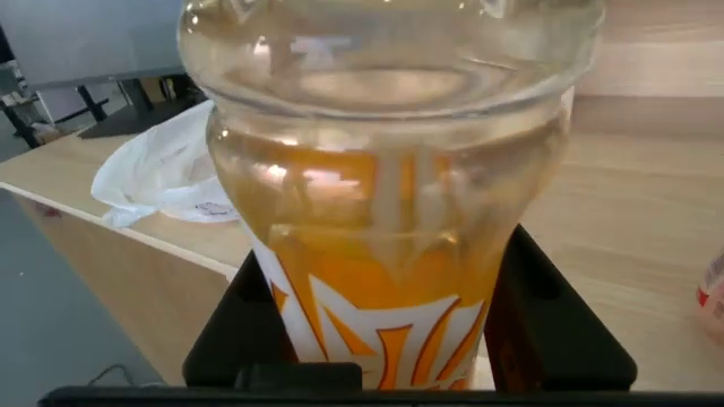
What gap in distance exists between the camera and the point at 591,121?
0.488 meters

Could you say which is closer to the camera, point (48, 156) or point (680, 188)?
point (680, 188)

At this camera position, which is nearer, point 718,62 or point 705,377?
point 705,377

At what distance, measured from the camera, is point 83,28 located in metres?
0.811

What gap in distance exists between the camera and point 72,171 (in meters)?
0.707

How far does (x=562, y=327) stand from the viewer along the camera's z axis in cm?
7.1

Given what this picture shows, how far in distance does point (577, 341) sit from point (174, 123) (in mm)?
583

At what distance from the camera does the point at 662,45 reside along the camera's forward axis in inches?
18.66

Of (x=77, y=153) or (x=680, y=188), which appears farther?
(x=77, y=153)

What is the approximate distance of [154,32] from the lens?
75.3cm

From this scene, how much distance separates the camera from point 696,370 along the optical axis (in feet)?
0.744

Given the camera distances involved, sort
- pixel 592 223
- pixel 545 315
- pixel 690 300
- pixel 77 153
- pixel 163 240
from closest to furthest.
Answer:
pixel 545 315 → pixel 690 300 → pixel 592 223 → pixel 163 240 → pixel 77 153

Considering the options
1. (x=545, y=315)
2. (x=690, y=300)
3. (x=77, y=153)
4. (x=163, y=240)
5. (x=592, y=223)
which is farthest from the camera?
(x=77, y=153)

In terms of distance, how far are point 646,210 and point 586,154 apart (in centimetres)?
11.0

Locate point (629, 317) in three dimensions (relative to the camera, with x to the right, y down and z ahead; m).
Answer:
(0.193, 0.080, 0.262)

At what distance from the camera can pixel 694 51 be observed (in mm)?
463

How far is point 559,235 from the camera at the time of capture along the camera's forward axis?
33.7 centimetres

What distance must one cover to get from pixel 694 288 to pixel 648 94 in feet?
1.204

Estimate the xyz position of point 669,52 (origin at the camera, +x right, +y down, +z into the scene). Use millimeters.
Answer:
(403, -200, 475)

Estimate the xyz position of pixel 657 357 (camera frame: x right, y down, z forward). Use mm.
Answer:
(193, 98, 237)

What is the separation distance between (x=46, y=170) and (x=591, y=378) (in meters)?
0.955

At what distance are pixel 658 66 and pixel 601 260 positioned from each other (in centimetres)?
35.8

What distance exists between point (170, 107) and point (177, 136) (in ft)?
1.328
